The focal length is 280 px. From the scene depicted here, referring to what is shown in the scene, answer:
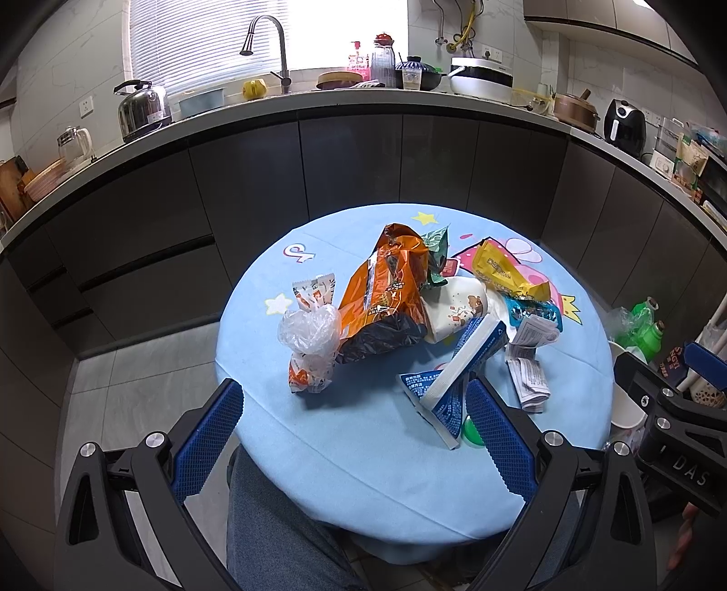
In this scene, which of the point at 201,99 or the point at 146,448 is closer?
the point at 146,448

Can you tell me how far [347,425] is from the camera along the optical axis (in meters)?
0.24

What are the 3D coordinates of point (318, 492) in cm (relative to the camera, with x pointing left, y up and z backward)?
(3.2, -15.5, -19.4)

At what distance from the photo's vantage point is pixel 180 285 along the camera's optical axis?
0.90 m

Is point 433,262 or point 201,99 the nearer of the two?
point 433,262

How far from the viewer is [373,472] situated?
0.21 meters

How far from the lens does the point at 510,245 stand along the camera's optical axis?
439mm

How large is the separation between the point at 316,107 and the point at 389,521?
903mm

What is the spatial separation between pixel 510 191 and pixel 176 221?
1.38 meters

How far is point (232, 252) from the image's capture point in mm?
895

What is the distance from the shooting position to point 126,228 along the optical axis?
26.23 inches

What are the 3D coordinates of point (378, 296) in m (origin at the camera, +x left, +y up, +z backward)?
(-0.018, 0.008, -0.234)

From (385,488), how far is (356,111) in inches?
35.34

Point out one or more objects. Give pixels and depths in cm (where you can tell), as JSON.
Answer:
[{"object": "dark kitchen counter", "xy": [364, 137], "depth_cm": 76.5}, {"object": "clear plastic bag", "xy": [309, 332]}, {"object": "orange snack bag", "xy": [386, 287], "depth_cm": 23.1}, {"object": "light blue cloth", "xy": [364, 450], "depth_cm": 22.1}]

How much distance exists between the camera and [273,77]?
2.893ft

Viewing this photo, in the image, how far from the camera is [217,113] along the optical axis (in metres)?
0.57

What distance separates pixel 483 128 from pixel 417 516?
46.05 inches

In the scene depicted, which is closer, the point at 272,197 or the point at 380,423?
the point at 380,423
